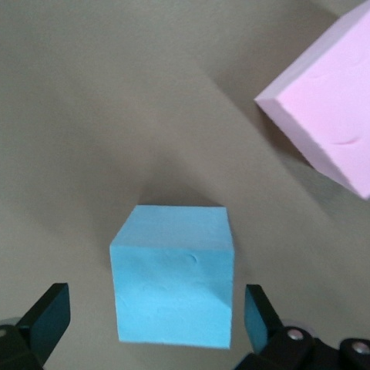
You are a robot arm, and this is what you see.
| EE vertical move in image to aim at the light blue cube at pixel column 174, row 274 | up |
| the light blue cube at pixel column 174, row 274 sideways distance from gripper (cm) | 1.0 right |
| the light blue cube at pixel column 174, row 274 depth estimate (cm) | 13.6 |
